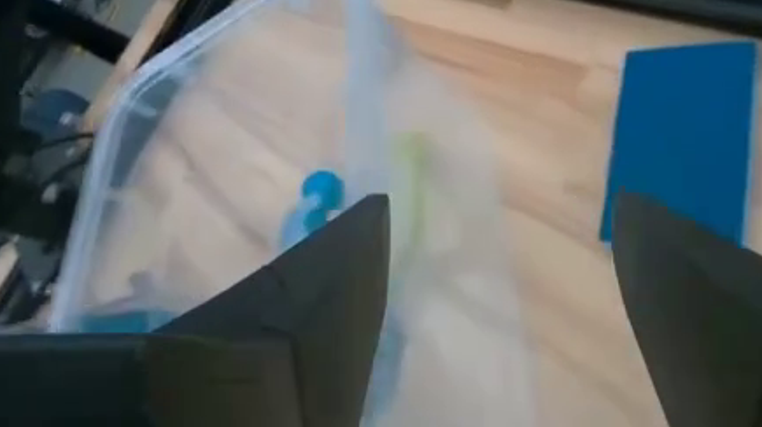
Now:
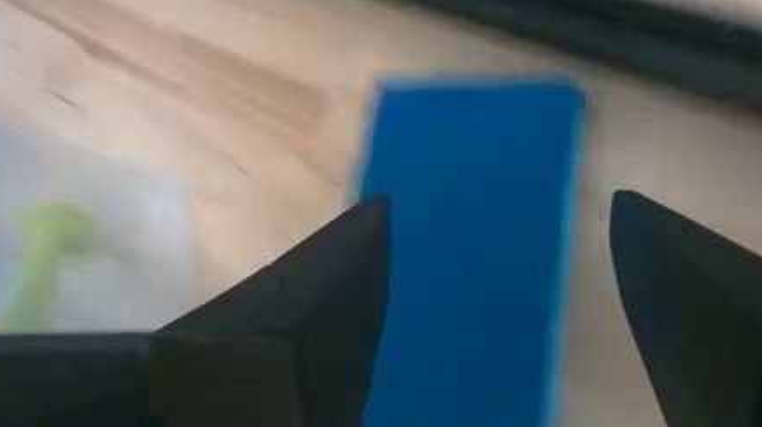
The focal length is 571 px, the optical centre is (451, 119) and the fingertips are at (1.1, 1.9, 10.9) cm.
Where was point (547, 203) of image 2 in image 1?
[741, 110]
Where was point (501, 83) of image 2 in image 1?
[707, 48]
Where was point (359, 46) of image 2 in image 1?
[602, 37]
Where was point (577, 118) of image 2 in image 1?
[756, 63]
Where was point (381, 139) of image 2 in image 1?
[627, 88]
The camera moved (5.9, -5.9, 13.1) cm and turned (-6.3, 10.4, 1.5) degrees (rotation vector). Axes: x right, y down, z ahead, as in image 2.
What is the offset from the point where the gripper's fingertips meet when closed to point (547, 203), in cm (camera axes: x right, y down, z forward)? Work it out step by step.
In image 1: (741, 110)
Lens distortion: small
Corrected for the turn = (741, 110) rotated by (6.3, -10.4, -1.5) degrees = (621, 44)
Shift in y = 44 − 203 = -159 px
Pixels from centre = 44 − 119 = -75 px
Depth = (focal length × move down − pixels from centre × move ahead) ÷ shift = (571 × (-5.9) − (-75) × 13.1) ÷ (-159) = (-3368.9 − (-982.5)) ÷ (-159) = -2386.4 ÷ (-159) = 15.0 cm
Right of the camera = (x − centre x) × depth ÷ focal length = (547 − 451) × 15.0 ÷ 571 = 2.5 cm
Down from the camera = (y − centre y) × depth ÷ focal length = (203 − 119) × 15.0 ÷ 571 = 2.2 cm
Offset = (right, down, depth) − fingertips = (2.5, 2.2, 15.0) − (1.1, 1.9, 10.9) = (1.4, 0.3, 4.1) cm
Between the fingers? no
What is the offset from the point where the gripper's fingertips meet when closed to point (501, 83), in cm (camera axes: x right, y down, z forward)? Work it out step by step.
In image 1: (707, 48)
Lens distortion: small
Corrected for the turn = (707, 48) rotated by (6.3, -10.4, -1.5) degrees = (592, -16)
Shift in y = -16 − 83 = -99 px
Pixels from centre = -16 − 119 = -135 px
Depth = (focal length × move down − pixels from centre × move ahead) ÷ shift = (571 × (-5.9) − (-135) × 13.1) ÷ (-99) = (-3368.9 − (-1768.5)) ÷ (-99) = -1600.4 ÷ (-99) = 16.2 cm
Right of the camera = (x − centre x) × depth ÷ focal length = (501 − 451) × 16.2 ÷ 571 = 1.4 cm
Down from the camera = (y − centre y) × depth ÷ focal length = (83 − 119) × 16.2 ÷ 571 = -1.0 cm
Offset = (right, down, depth) − fingertips = (1.4, -1.0, 16.2) − (1.1, 1.9, 10.9) = (0.3, -2.9, 5.3) cm
Between the fingers? no
